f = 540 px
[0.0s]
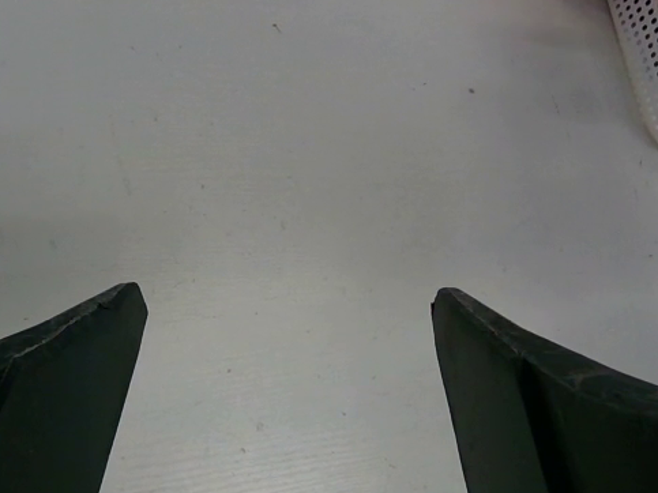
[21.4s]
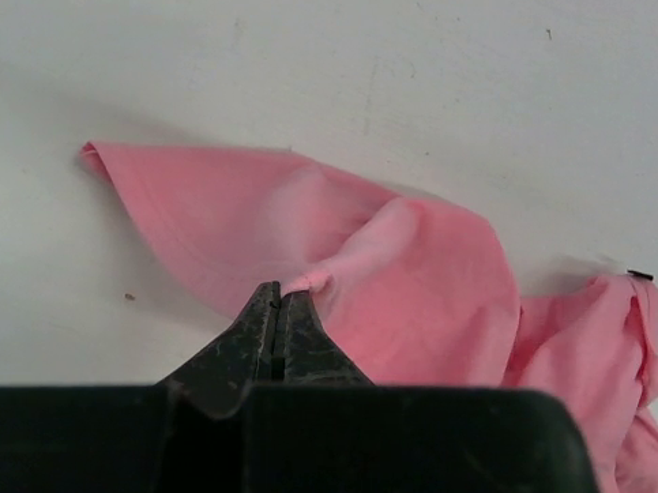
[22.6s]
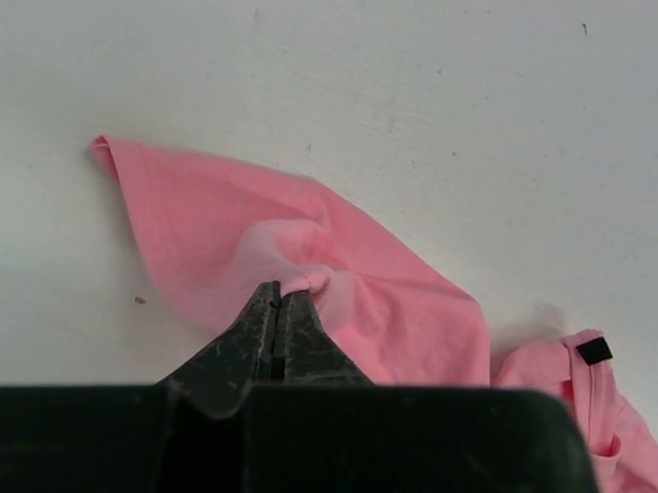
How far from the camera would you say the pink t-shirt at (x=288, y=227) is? About 0.341 m.
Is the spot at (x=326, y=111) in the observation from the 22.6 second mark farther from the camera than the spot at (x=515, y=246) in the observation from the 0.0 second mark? No.
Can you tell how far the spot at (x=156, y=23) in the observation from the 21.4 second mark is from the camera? About 0.365 m.
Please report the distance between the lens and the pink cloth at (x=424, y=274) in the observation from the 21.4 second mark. About 0.401 m.
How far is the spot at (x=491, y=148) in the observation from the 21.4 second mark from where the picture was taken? About 0.445 m.
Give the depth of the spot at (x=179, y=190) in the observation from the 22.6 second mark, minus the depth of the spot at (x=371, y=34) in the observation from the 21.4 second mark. -0.083 m.
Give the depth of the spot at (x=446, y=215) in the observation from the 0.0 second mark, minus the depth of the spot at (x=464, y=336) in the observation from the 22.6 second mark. 0.109 m.
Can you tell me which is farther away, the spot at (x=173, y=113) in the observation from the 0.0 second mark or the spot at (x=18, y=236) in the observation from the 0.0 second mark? The spot at (x=173, y=113) in the observation from the 0.0 second mark.
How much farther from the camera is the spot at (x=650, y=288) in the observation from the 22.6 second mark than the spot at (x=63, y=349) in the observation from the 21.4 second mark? 0.114 m.
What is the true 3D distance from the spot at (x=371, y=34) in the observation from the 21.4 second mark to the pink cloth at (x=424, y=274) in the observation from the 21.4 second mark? About 0.190 m.
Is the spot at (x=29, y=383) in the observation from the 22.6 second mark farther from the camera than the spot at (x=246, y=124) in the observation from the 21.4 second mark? No.
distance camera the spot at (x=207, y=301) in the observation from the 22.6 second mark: About 0.333 m.
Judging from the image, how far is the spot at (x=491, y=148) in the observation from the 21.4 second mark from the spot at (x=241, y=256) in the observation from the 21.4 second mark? About 0.228 m.
